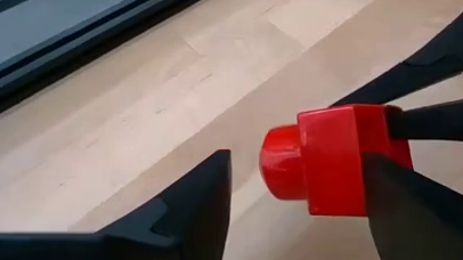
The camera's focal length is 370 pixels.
What's the distance to the red block from the camera position in centimetres? Round it. Answer in JSON.
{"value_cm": 11}
what is distance between the red block at (x=347, y=156) and the round stud at (x=278, y=161)
In centimetres, please. Round it. Answer in JSON.
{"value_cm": 2}
